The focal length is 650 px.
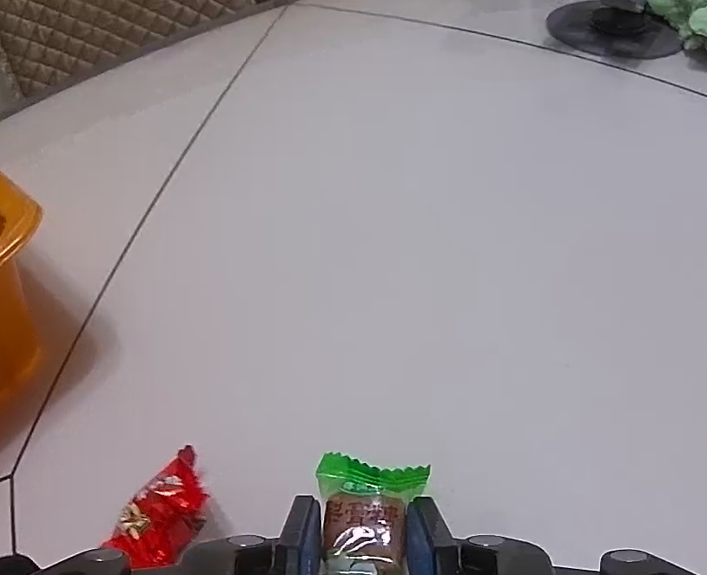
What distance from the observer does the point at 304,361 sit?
22.1cm

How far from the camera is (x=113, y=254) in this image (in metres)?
0.288

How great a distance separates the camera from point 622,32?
34.7cm

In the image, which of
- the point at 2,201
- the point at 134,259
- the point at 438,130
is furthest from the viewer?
the point at 438,130

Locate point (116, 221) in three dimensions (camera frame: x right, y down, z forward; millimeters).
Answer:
(-116, -34, 305)

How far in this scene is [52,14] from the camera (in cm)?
89.7

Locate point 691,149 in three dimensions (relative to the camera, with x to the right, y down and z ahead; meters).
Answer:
(0.154, -0.067, 0.265)

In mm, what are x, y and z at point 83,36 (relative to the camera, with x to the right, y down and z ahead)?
(-435, -416, 936)

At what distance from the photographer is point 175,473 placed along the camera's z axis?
0.180m

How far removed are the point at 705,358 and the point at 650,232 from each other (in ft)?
0.204

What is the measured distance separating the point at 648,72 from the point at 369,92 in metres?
0.154

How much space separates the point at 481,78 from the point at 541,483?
23.4 cm

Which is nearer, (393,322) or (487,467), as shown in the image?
(487,467)

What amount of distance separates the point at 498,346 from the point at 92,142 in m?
0.287

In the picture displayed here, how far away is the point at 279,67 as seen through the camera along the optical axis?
0.387m

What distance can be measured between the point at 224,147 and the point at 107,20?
30.62 inches

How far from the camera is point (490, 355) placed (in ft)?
0.683

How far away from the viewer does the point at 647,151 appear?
0.883ft

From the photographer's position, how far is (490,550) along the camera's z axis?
92mm

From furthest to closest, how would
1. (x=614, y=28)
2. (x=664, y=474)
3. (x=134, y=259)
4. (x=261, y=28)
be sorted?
(x=261, y=28), (x=614, y=28), (x=134, y=259), (x=664, y=474)

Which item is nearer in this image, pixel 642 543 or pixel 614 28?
pixel 642 543

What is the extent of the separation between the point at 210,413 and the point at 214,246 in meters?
0.087

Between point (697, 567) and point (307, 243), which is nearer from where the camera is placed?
point (697, 567)
